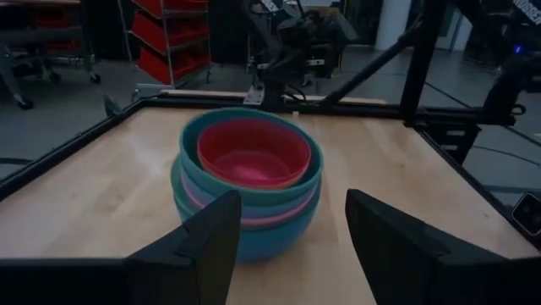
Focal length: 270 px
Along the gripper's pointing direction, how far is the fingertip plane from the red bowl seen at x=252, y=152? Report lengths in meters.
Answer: 0.225 m in the pointing direction.
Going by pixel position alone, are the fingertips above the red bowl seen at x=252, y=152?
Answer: No.
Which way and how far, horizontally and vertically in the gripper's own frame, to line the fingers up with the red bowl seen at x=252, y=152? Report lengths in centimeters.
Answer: You'd move 3.6 cm left and 5.8 cm down.
